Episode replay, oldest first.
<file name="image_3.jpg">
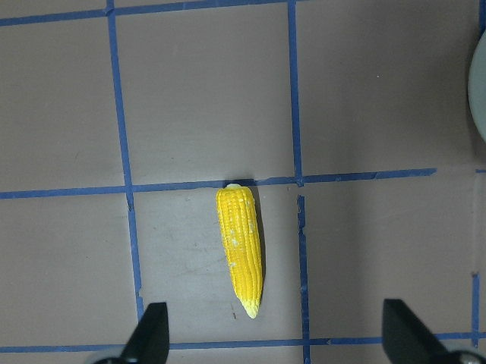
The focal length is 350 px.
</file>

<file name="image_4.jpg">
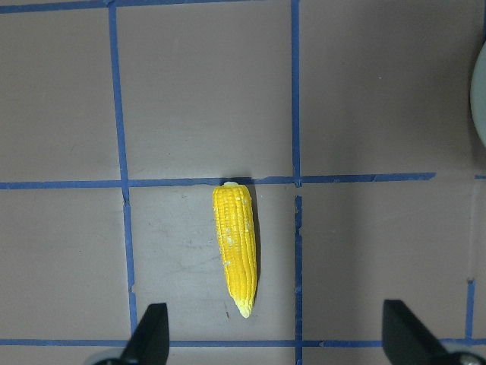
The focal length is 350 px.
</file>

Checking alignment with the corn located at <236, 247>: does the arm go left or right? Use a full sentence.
To line up with the corn located at <236, 247>, the gripper must shift left.
